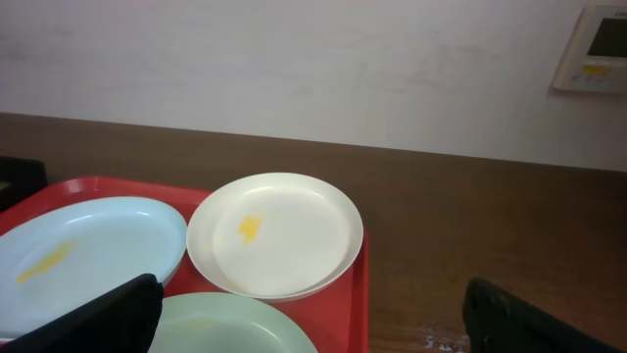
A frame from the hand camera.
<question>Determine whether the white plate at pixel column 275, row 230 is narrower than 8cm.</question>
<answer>No</answer>
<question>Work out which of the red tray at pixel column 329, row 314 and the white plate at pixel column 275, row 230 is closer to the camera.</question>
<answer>The red tray</answer>
